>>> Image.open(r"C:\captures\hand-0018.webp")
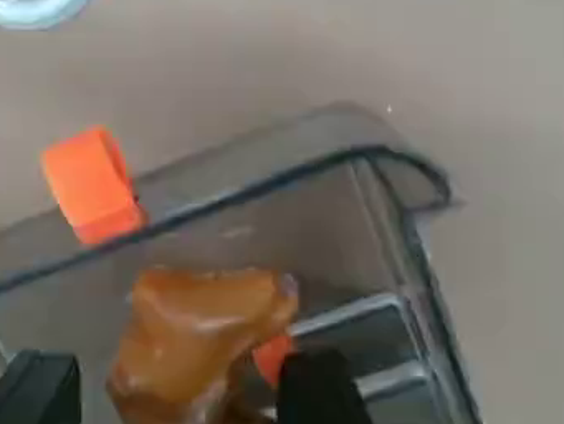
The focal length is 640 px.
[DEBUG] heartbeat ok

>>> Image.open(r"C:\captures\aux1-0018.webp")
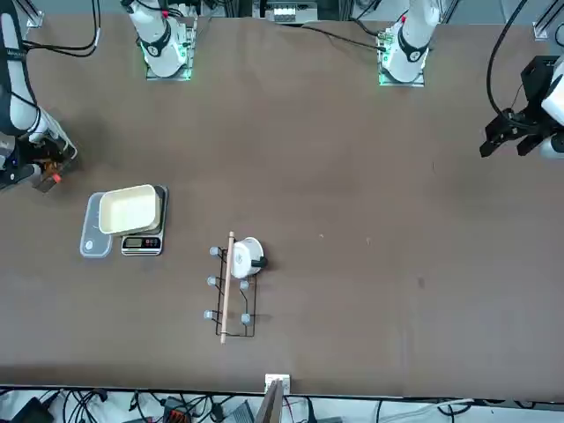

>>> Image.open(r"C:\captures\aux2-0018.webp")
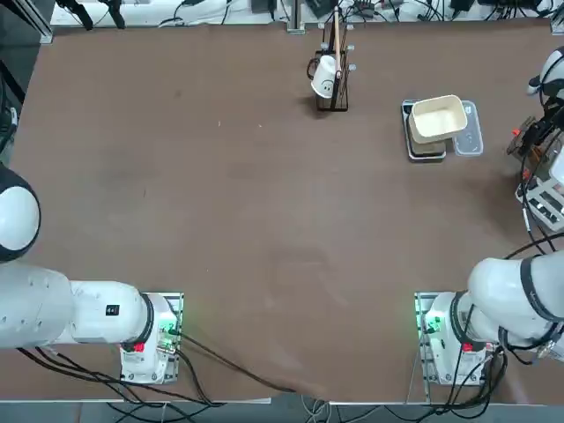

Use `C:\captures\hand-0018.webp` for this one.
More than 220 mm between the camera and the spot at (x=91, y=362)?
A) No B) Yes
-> B
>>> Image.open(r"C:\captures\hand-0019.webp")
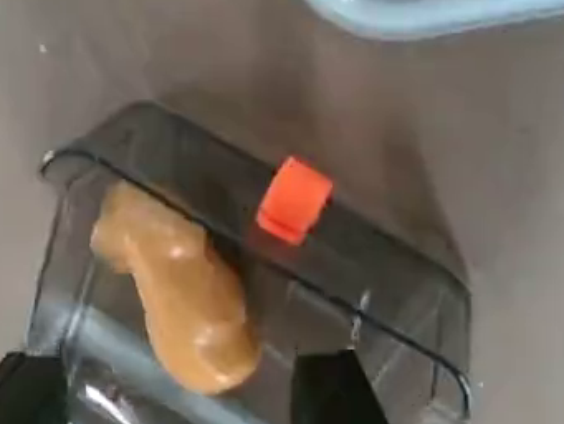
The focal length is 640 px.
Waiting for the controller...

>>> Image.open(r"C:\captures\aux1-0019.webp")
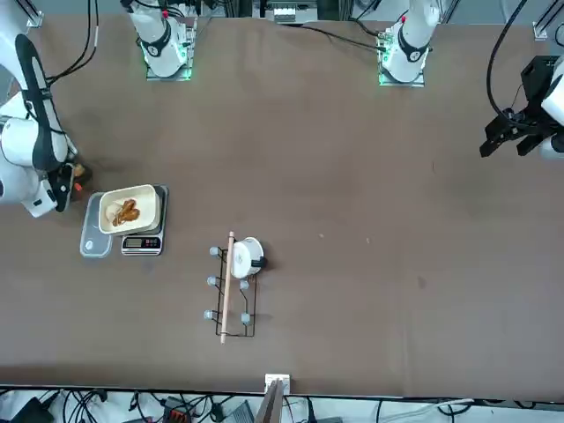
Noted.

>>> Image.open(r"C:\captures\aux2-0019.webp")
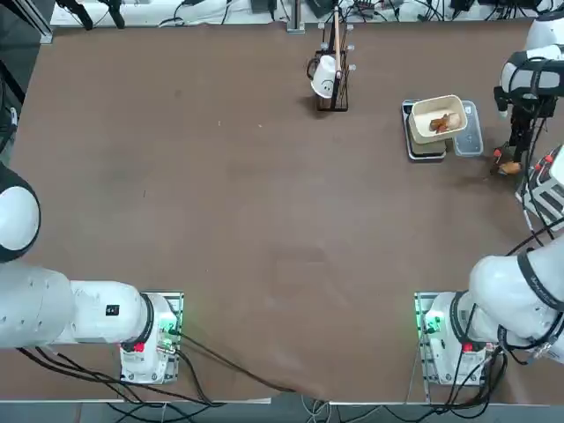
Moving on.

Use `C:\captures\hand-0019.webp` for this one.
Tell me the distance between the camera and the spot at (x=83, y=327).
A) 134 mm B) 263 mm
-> B
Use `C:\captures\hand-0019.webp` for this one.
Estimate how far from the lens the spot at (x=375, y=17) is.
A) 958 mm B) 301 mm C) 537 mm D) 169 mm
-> D
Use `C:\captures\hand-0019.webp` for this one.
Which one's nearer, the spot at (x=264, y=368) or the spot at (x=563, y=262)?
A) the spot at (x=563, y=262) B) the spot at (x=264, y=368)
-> A
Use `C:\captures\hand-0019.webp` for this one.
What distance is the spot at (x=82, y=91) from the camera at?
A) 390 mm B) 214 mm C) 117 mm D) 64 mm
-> B
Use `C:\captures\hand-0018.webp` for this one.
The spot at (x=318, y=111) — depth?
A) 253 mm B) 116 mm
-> A
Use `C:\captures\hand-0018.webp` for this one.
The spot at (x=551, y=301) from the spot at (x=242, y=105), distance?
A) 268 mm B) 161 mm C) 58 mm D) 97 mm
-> B
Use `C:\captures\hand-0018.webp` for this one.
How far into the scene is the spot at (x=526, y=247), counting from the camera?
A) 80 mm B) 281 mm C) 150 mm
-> B
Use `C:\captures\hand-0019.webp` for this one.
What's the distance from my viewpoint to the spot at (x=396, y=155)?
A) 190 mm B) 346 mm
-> A
